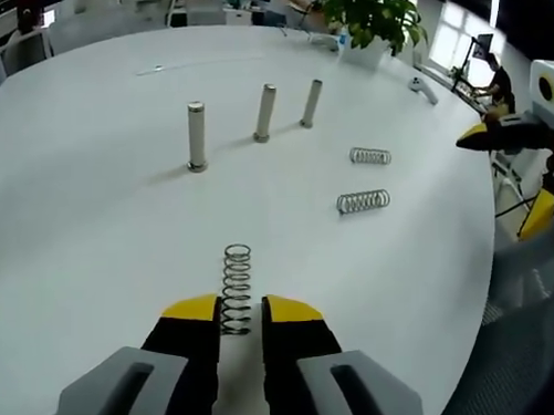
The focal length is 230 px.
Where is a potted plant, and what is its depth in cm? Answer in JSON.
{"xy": [374, 13], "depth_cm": 48.0}
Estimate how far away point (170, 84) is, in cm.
32.5
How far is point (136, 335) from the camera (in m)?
0.100
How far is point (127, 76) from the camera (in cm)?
35.1
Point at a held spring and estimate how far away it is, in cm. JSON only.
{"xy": [238, 289], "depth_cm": 12.9}
